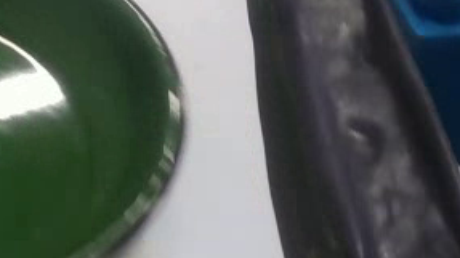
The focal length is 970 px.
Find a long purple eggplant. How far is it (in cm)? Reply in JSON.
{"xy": [382, 242], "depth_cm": 17.9}
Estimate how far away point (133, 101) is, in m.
0.396
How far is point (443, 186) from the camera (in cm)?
18.6
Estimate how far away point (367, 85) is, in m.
0.193
